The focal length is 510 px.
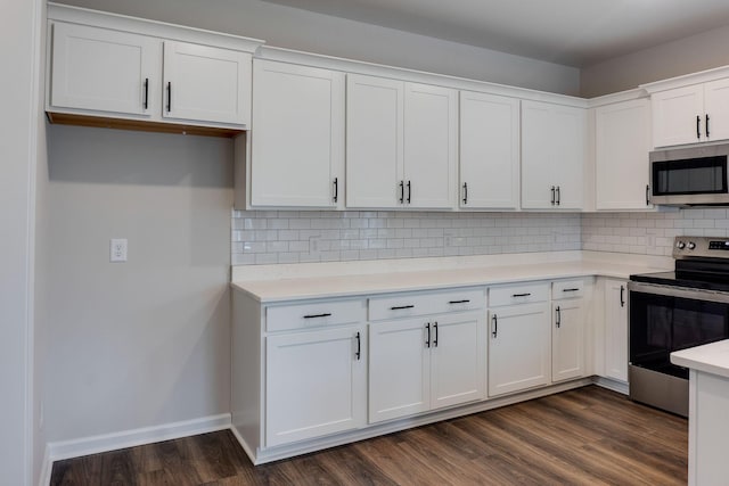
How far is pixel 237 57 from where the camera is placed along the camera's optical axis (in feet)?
8.88

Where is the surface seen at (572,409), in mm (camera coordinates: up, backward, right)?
(-1105, -3404, 1381)

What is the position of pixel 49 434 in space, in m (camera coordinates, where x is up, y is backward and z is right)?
(-0.99, -2.66, -1.64)

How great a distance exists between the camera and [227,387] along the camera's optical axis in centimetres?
310

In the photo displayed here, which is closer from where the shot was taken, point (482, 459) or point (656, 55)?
point (482, 459)

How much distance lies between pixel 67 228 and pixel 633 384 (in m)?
3.64

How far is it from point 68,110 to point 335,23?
1.76 metres

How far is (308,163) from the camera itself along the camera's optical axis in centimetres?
294

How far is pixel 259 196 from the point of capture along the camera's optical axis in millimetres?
2811

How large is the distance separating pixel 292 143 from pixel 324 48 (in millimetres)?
845

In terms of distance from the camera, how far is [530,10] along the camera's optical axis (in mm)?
3264

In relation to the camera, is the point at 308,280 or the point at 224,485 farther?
the point at 308,280

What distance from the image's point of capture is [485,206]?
3604mm

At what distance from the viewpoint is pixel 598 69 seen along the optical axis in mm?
4414

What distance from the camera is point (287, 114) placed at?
2873 mm

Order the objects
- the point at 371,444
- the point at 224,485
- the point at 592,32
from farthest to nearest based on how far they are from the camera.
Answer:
the point at 592,32, the point at 371,444, the point at 224,485

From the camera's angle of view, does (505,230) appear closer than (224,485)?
No

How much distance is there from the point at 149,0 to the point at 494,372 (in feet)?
9.90

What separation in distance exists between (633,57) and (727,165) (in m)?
1.36

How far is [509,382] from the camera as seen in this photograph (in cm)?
339

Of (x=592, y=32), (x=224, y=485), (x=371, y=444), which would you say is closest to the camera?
(x=224, y=485)

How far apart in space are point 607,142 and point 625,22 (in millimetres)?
884

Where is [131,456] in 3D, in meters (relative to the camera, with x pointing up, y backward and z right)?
(-1.14, -2.72, -1.23)
